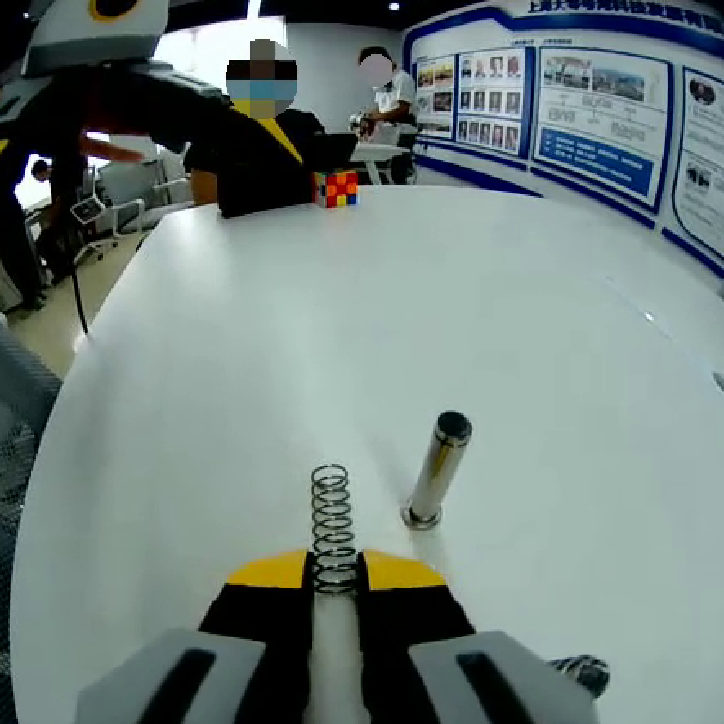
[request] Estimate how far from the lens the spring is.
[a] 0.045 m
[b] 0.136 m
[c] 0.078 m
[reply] [b] 0.136 m
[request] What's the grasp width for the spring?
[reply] 0.016 m
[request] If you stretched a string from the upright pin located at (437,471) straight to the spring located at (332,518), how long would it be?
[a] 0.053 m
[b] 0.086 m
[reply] [a] 0.053 m
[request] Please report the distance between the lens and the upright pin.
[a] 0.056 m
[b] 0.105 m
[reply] [b] 0.105 m
